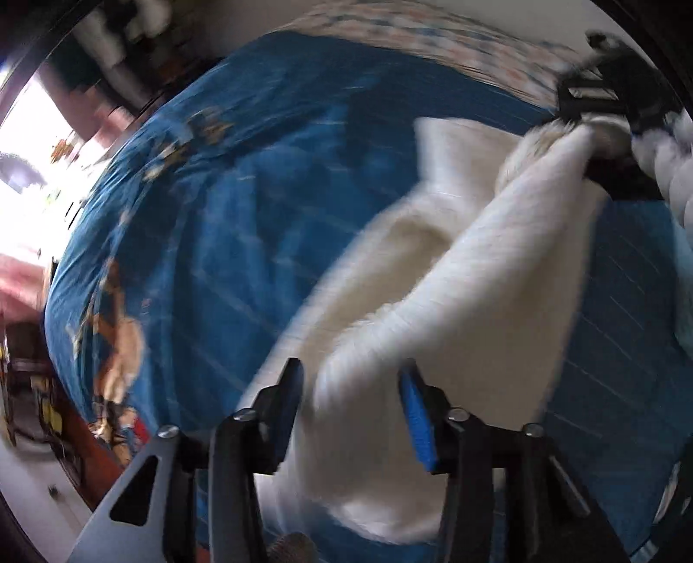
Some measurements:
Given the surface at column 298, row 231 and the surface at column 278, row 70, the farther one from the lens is the surface at column 278, row 70.
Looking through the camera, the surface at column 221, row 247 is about 11.2 inches away.
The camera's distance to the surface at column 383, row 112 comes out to 13.0 inches.
